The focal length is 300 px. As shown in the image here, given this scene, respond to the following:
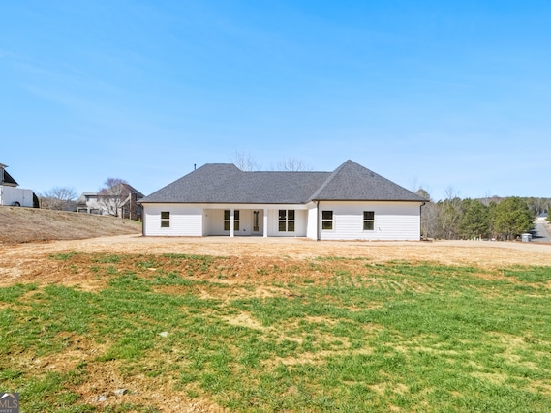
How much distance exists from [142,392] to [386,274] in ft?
26.6

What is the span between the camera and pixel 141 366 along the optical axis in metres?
4.13

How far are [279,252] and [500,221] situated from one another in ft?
225

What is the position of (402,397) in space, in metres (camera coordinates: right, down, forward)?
(1.50, 2.26, 3.64)

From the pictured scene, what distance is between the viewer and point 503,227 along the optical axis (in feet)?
209

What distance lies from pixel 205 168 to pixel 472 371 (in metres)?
23.7

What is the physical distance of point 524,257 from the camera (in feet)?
42.9

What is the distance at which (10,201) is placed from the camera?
84.4 feet

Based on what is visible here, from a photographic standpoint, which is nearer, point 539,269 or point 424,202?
point 539,269

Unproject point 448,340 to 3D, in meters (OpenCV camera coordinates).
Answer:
(2.93, 2.28, 5.24)

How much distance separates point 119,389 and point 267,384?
1.79 m

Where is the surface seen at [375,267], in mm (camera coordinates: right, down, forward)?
(3430, 2112, 10613)

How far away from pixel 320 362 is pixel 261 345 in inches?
37.5

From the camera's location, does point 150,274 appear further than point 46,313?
Yes

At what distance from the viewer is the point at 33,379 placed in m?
3.72

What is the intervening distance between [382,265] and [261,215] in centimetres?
1343

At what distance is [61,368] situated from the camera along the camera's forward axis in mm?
4018

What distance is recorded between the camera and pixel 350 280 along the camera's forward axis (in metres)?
9.09

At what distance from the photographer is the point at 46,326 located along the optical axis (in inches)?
207

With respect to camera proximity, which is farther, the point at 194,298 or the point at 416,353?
the point at 194,298

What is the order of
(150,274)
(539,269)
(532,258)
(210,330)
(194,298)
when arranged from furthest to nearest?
(532,258) > (539,269) > (150,274) > (194,298) > (210,330)

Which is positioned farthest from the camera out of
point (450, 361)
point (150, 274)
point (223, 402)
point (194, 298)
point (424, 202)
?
point (424, 202)

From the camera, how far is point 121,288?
7681 mm
